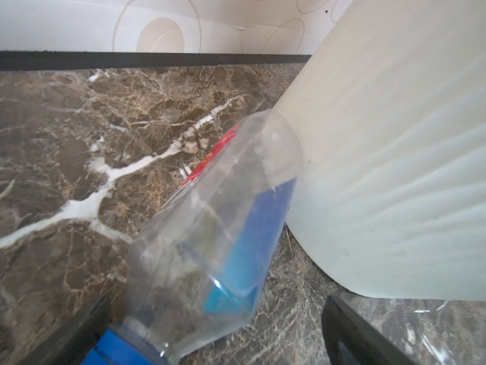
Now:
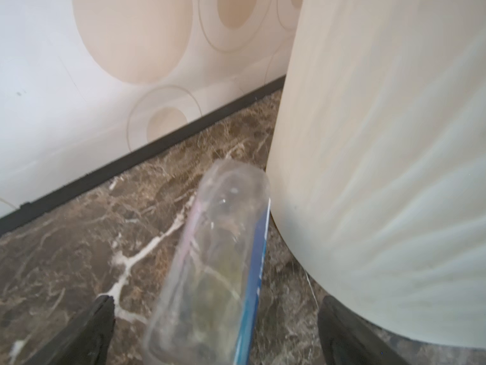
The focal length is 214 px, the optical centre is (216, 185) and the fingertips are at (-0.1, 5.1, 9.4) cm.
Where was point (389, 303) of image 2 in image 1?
[363, 255]
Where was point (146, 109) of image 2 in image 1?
[148, 7]
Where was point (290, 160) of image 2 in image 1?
[315, 123]
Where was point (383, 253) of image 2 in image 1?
[393, 206]
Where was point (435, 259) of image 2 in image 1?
[443, 211]
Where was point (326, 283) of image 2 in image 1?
[303, 238]
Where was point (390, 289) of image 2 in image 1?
[375, 241]
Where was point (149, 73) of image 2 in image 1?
out of view
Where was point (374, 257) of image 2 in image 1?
[381, 210]
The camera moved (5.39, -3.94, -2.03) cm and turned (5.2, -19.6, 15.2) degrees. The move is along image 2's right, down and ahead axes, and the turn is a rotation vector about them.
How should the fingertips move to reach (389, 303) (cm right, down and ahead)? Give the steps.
In image 1: (363, 255)
Lens distortion: small
Without the rotation = (363, 255) rotated by (-5.2, 19.6, -15.2) degrees = (547, 239)
Shift in x = 547 - 389 = 158 px
Pixels from centre = 547 - 216 = 331 px
Depth = (focal length * move right - pixels from centre * move ahead) / shift = (214 * 5.39 - 331 * (-2.03)) / 158 = (1153.46 - (-671.93)) / 158 = 1825.39 / 158 = 11.6 cm
Right of the camera ≈ 9.4 cm
Down from the camera ≈ 6.0 cm
Offset = (right, down, depth) - fingertips = (9.4, 6.0, 11.6) - (-0.1, 5.1, 9.4) = (9.5, 0.9, 2.2) cm
Is that point where the fingertips would close? no
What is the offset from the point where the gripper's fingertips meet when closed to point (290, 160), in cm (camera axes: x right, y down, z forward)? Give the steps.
In image 1: (315, 123)
Lens distortion: small
Without the rotation = (315, 123) rotated by (-5.2, 19.6, -15.2) degrees = (395, 92)
Shift in x = 395 - 290 = 105 px
Pixels from centre = 395 - 216 = 179 px
Depth = (focal length * move right - pixels from centre * move ahead) / shift = (214 * 5.39 - 179 * (-2.03)) / 105 = (1153.46 - (-363.37)) / 105 = 1516.83 / 105 = 14.4 cm
Right of the camera = (x - centre x) * depth / focal length = (290 - 216) * 14.4 / 214 = 5.0 cm
Down from the camera = (y - centre y) * depth / focal length = (160 - 185) * 14.4 / 214 = -1.7 cm
Offset = (right, down, depth) - fingertips = (5.0, -1.7, 14.4) - (-0.1, 5.1, 9.4) = (5.1, -6.8, 5.0) cm
Is that point where the fingertips would close? no
